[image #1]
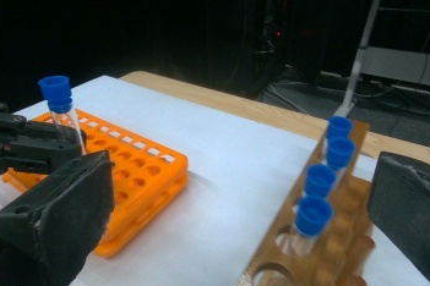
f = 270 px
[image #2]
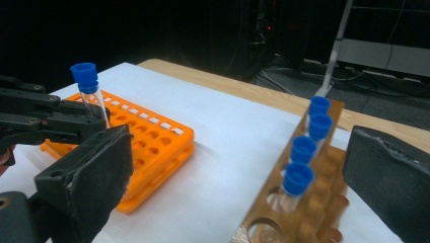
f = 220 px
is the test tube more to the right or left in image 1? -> Left.
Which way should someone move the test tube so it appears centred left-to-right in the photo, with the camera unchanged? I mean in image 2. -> Right.
